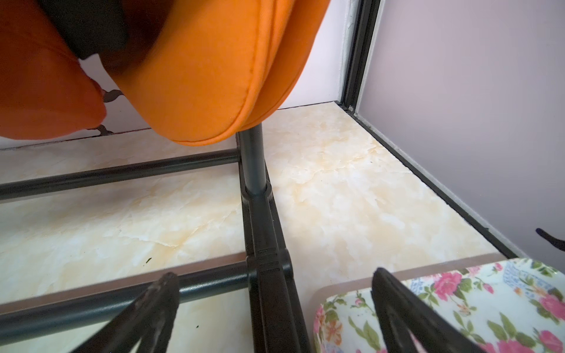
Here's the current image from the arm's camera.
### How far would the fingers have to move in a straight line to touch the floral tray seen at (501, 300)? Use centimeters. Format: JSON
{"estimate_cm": 20.5}

